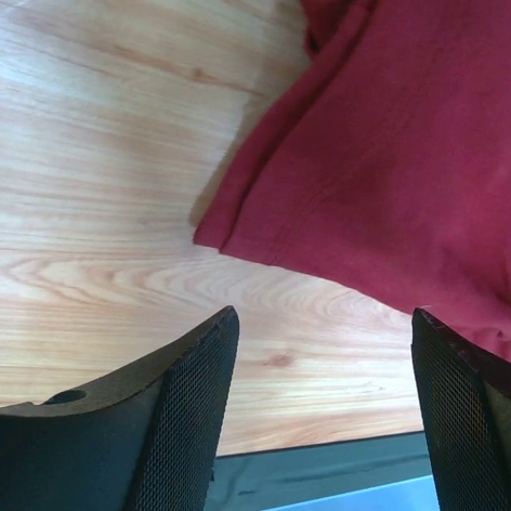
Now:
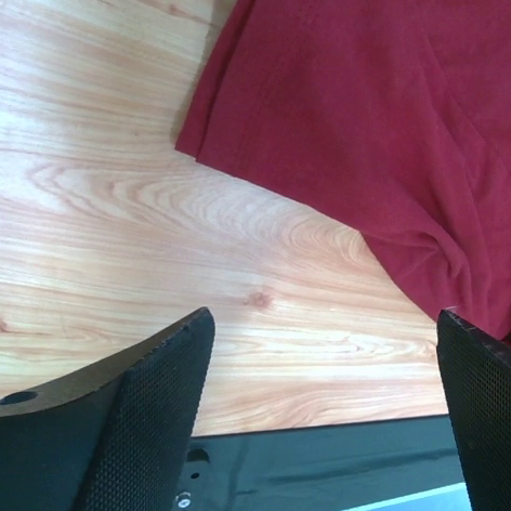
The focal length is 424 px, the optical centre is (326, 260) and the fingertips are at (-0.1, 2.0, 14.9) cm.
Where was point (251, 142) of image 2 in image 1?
[292, 234]
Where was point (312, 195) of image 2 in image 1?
[359, 280]
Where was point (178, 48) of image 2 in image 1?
[203, 123]
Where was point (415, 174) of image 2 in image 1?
[490, 259]
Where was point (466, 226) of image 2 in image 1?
out of view
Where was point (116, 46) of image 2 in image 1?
[114, 125]
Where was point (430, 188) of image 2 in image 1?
[503, 271]
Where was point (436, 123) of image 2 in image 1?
out of view
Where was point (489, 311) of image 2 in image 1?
out of view
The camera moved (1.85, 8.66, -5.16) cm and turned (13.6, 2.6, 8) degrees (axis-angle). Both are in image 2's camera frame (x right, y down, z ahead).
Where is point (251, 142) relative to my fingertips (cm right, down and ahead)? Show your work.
In image 1: (292, 234)
Lens distortion: small
Without the rotation = (292, 234) rotated by (-13.6, -2.6, -8) degrees = (276, 342)
Shift in y = 342 − 142 = 200 px
Pixels from centre = 342 − 260 = 82 px
Depth = (focal length × move down − pixels from centre × move ahead) ÷ shift = (424 × 8.66 − 82 × (-5.16)) ÷ 200 = (3671.84 − (-423.12)) ÷ 200 = 4094.96 ÷ 200 = 20.5 cm
Right of the camera = (x − centre x) × depth ÷ focal length = (251 − 326) × 20.5 ÷ 424 = -3.6 cm
Down from the camera = (y − centre y) × depth ÷ focal length = (142 − 260) × 20.5 ÷ 424 = -5.7 cm
From the fingertips = (right, down, depth) − fingertips = (-3.6, -5.7, 20.5) − (-0.1, 2.0, 14.9) = (-3.5, -7.7, 5.6) cm
Between the fingers? no
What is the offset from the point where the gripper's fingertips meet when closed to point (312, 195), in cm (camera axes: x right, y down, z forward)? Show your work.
In image 1: (359, 280)
Lens distortion: small
Without the rotation = (359, 280) rotated by (-13.6, -2.6, -8) degrees = (350, 380)
Shift in y = 380 − 195 = 185 px
Pixels from centre = 380 − 260 = 120 px
Depth = (focal length × move down − pixels from centre × move ahead) ÷ shift = (424 × 8.66 − 120 × (-5.16)) ÷ 185 = (3671.84 − (-619.2)) ÷ 185 = 4291.04 ÷ 185 = 23.2 cm
Right of the camera = (x − centre x) × depth ÷ focal length = (312 − 326) × 23.2 ÷ 424 = -0.8 cm
Down from the camera = (y − centre y) × depth ÷ focal length = (195 − 260) × 23.2 ÷ 424 = -3.6 cm
From the fingertips = (right, down, depth) − fingertips = (-0.8, -3.6, 23.2) − (-0.1, 2.0, 14.9) = (-0.7, -5.6, 8.3) cm
Between the fingers? no
